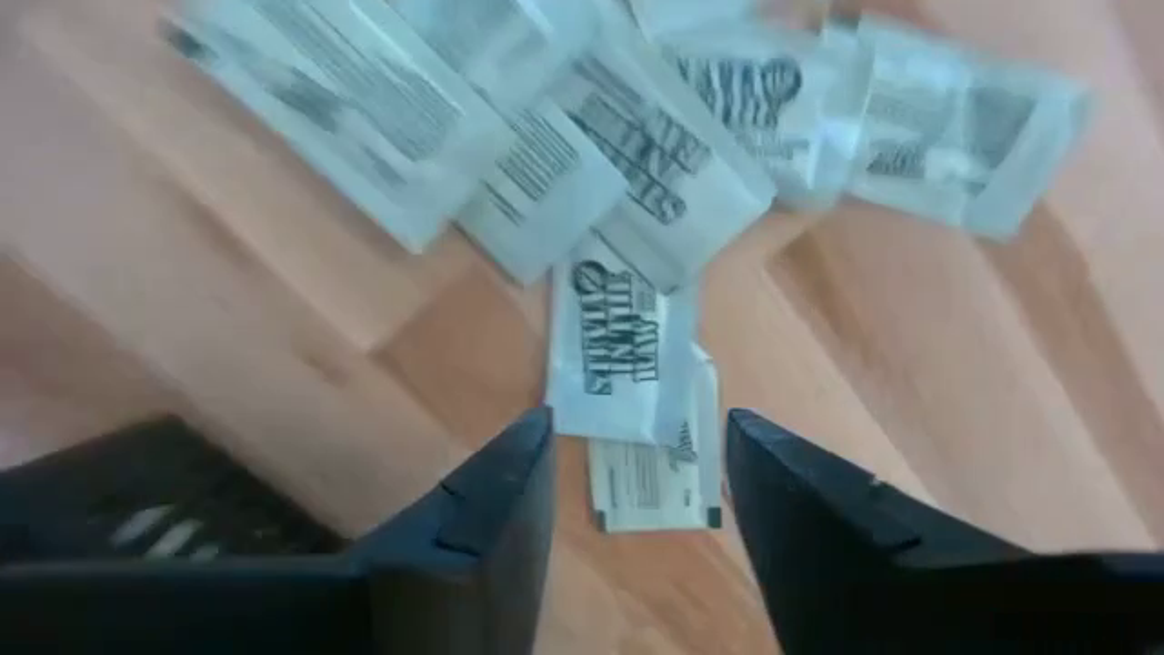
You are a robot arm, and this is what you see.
Q: To grasp the pale sachet at pixel column 621, row 326, what opening width is needed (cm)?
A: 3.3 cm
Q: how far away is the pale sachet at pixel column 621, row 326 from the camera in this shot
Answer in cm.
A: 14.3 cm
